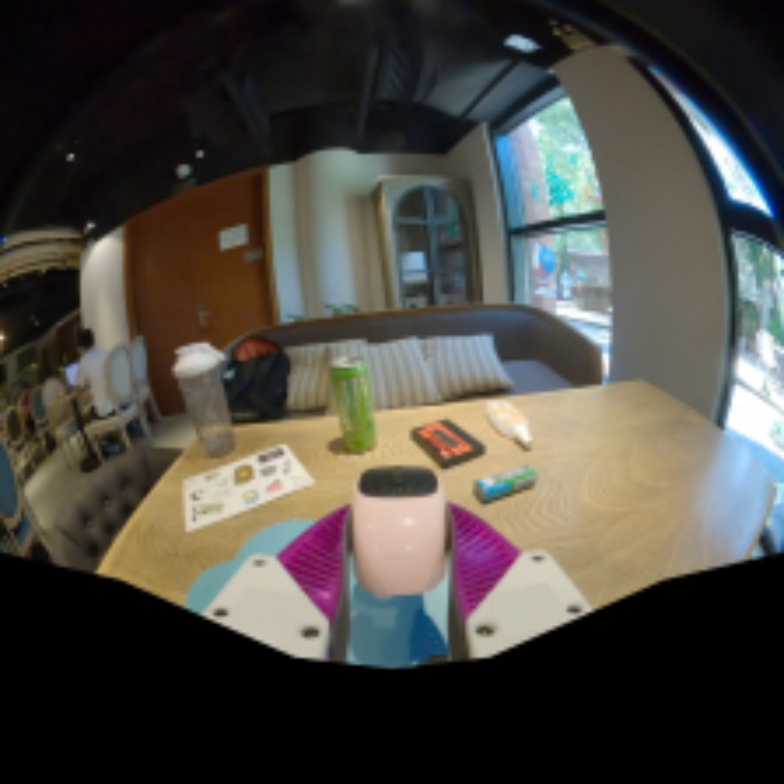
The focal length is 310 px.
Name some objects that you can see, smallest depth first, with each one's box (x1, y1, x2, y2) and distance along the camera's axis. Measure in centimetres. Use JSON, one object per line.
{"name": "white sticker sheet", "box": [182, 444, 315, 532], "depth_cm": 41.8}
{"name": "clear shaker bottle", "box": [172, 343, 234, 458], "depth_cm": 45.5}
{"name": "green drink can", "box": [332, 357, 374, 452], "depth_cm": 46.9}
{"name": "white glue bottle", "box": [486, 399, 532, 448], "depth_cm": 52.1}
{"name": "striped pillow", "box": [354, 340, 441, 410], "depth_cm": 127.6}
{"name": "striped pillow", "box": [420, 332, 514, 399], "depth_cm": 129.0}
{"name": "black backpack", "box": [224, 336, 290, 424], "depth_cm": 133.9}
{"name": "gray sofa", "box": [224, 304, 602, 396], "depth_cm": 142.1}
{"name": "striped pillow", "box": [287, 340, 364, 413], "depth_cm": 143.6}
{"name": "glass door cabinet", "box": [374, 178, 480, 308], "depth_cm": 236.6}

